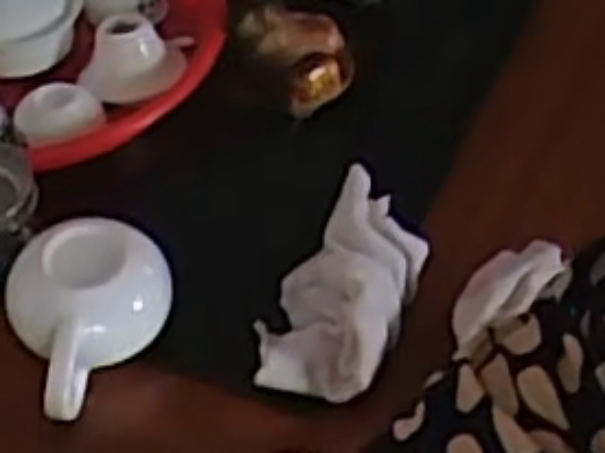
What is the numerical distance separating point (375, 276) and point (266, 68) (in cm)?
21.3

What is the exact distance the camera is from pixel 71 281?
644mm

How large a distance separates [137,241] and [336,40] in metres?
0.228

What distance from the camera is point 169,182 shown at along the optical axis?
2.704ft

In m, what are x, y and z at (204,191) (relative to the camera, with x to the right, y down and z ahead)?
(-0.060, -0.022, 0.842)

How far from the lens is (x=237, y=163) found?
0.833 metres

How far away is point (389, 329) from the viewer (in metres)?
0.662

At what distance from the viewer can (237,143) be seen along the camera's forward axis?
0.819 metres

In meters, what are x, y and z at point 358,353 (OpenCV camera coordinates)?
(0.027, 0.061, 0.654)

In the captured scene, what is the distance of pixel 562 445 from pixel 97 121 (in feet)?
1.584

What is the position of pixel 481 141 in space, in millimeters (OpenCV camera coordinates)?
(107, -51, 800)

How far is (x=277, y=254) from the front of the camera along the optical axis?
905 millimetres

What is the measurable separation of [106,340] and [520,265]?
0.671 ft

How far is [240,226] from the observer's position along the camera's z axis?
874 mm

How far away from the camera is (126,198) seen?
32.36 inches

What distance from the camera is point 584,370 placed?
0.353 metres

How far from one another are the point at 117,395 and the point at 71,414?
0.025 metres
